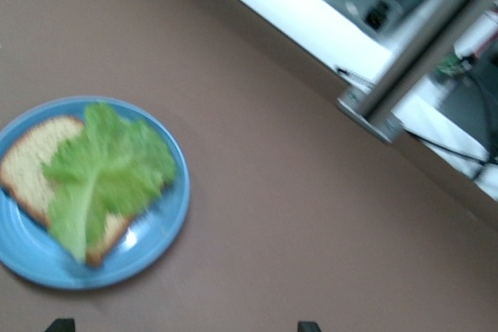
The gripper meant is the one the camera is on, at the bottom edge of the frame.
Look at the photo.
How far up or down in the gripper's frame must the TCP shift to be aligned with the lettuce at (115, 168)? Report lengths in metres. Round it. Up 0.06 metres.
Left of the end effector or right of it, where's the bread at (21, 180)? Left.
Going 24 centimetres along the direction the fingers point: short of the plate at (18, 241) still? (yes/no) No.
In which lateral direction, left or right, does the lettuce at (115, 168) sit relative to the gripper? Left.
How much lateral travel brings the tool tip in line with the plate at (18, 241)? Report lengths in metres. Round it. Left 0.16 metres.
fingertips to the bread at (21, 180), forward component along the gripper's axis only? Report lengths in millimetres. 195 millimetres.
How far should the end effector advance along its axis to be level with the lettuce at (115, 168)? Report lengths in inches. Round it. 8 inches.
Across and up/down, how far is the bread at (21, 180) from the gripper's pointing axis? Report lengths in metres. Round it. Left 0.17 metres; up 0.05 metres.
